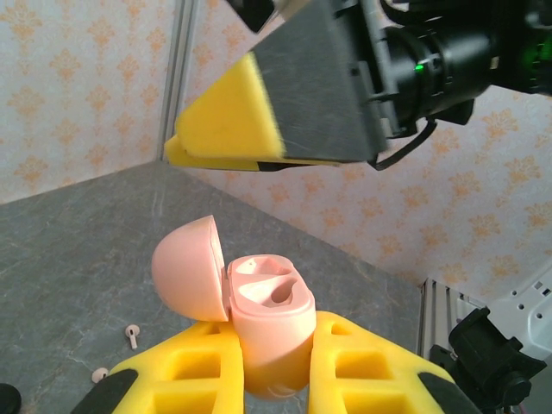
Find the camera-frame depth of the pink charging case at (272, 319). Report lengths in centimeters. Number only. 7.1
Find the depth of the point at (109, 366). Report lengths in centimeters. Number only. 38.1
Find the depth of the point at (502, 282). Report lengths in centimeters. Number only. 68.5
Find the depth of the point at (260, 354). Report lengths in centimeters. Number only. 7.3
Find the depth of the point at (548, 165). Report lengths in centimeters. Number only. 59.3
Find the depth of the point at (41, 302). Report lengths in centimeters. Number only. 42.8
